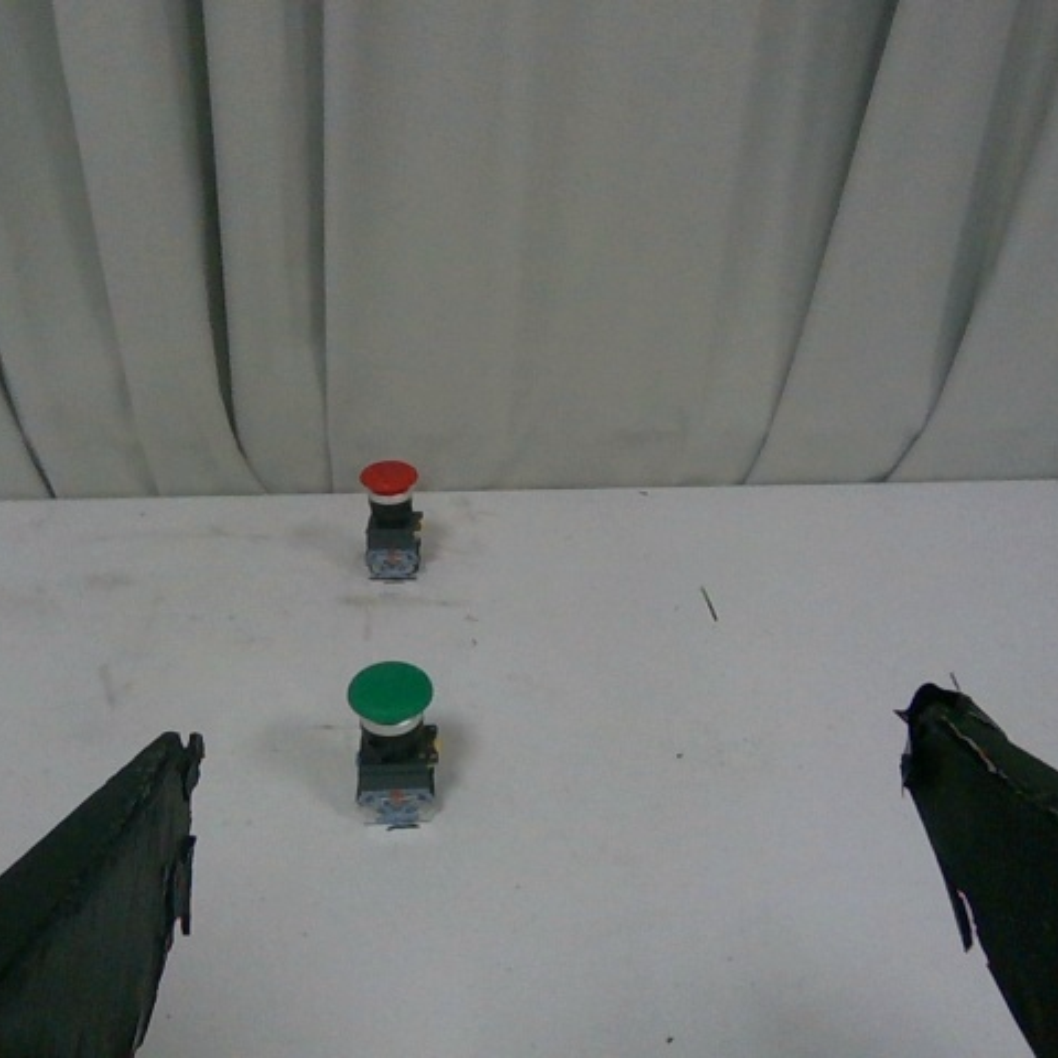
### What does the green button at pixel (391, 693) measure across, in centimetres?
About 3.7cm.

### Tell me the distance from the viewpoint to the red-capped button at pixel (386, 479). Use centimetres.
About 57.6cm.

